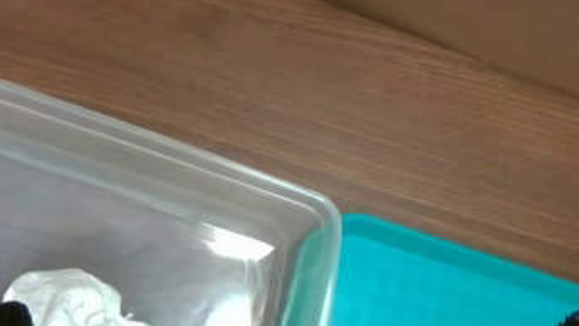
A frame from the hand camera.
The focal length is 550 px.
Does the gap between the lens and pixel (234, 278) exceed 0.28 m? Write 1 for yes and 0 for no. 1
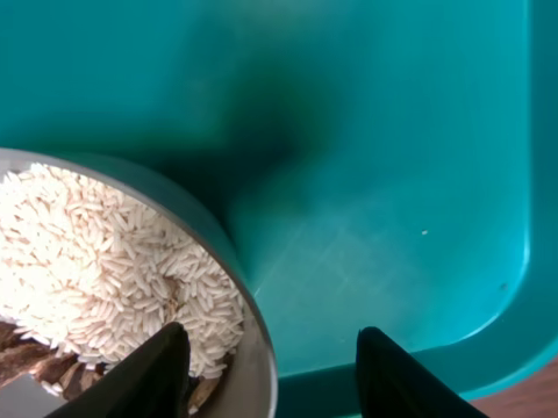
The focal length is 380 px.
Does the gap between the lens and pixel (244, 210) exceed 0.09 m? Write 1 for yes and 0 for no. 1
